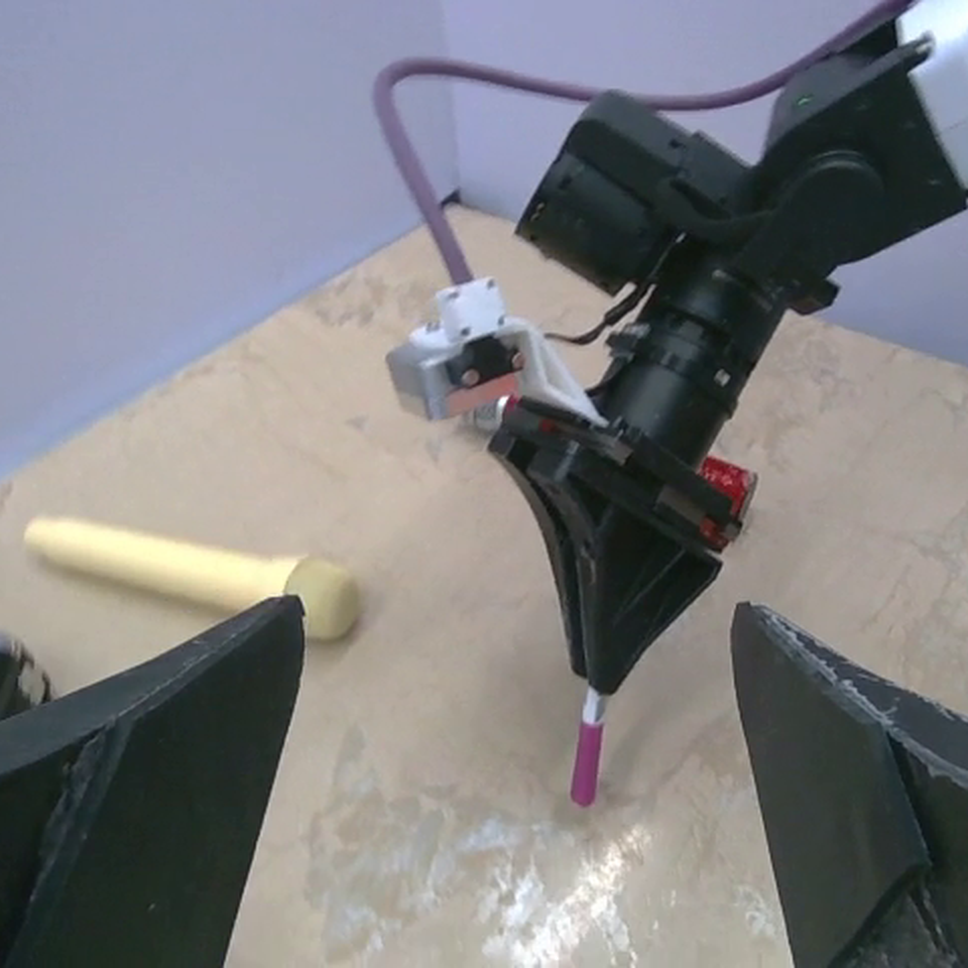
The lateral correction needed for the magenta marker is to the right.
For the fingertips to be even with the cream-coloured microphone, the arm must advance 19.6 cm.
The sideways correction needed to align the end effector with the cream-coloured microphone is 20.9 cm to the left.
Looking down the gripper's axis, the fingertips are behind the magenta marker by 8.5 cm.
